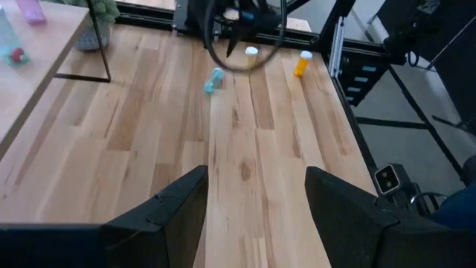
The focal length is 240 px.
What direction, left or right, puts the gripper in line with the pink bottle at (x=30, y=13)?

left

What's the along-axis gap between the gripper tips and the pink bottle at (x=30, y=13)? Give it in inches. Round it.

10 in

